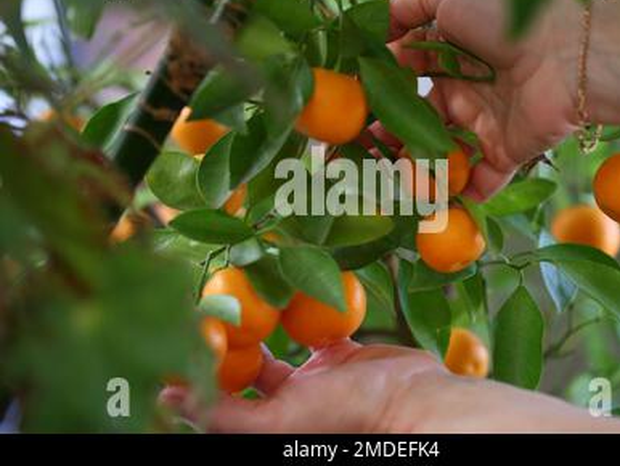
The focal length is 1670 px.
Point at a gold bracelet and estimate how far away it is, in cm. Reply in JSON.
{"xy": [582, 92], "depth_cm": 80.9}
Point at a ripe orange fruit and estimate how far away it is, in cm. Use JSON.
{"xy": [325, 317], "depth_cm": 70.0}
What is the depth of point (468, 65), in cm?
82.1
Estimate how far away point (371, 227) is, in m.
0.705
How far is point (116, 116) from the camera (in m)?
0.734
